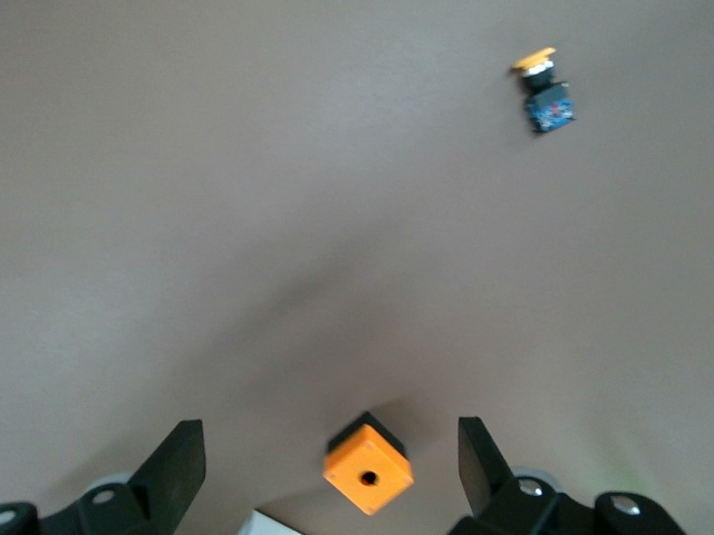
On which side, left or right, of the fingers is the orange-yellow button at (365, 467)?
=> right
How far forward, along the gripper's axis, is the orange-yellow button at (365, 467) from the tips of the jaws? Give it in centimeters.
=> approximately 31.1 cm
